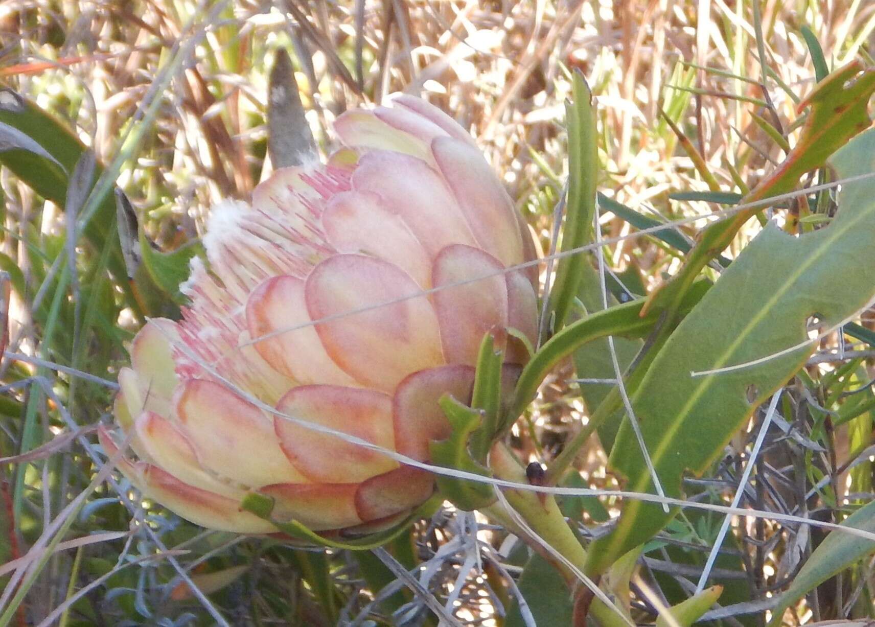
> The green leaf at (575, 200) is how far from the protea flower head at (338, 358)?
6.0 cm
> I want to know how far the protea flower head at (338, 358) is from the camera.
Somewhere near 24.5 cm.
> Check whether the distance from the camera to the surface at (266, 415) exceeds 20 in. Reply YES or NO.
NO.
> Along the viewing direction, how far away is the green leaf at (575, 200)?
About 26.9 cm.
